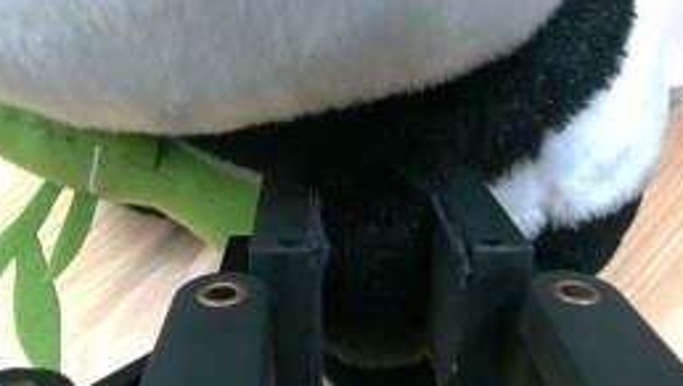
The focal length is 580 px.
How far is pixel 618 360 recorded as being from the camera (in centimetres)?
6.0

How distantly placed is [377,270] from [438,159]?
21mm

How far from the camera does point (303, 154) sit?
103 mm

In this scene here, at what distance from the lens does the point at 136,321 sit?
18.0cm

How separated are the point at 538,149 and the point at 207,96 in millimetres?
55

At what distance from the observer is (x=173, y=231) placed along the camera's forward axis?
0.20 meters

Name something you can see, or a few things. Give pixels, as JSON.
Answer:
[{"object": "green felt bamboo sprig", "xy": [54, 175]}]

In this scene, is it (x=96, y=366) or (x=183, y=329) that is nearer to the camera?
(x=183, y=329)

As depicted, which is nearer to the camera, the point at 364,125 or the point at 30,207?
the point at 364,125

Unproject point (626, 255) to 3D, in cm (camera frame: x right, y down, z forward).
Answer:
(8.8, 1.9, 17.8)

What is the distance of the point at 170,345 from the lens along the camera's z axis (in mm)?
63

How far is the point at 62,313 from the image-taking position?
0.606 feet

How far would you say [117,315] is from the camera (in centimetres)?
18.2

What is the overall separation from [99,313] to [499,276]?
0.486ft

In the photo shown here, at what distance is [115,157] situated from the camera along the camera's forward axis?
0.464ft

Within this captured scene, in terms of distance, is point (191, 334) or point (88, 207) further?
point (88, 207)

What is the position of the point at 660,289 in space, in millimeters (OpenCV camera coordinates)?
(95, 29, 170)

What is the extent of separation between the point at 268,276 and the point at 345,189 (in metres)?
0.03
